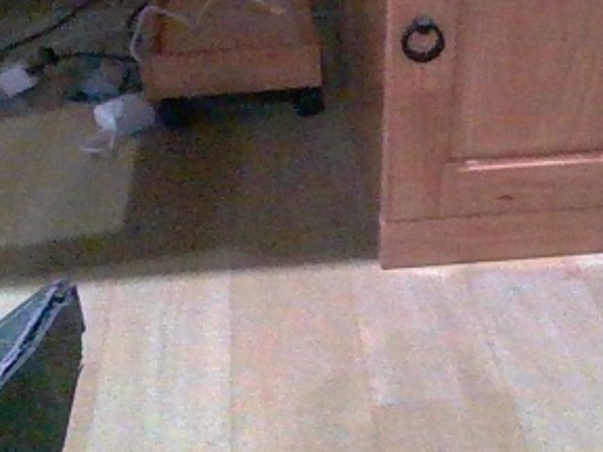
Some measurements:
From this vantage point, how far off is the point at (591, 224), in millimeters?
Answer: 884
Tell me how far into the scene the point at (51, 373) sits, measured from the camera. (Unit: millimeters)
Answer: 95
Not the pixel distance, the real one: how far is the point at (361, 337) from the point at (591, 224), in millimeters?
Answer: 274
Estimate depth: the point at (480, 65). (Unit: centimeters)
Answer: 78.7
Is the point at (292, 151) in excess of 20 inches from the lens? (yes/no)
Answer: Yes
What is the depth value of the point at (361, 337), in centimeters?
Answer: 87.4
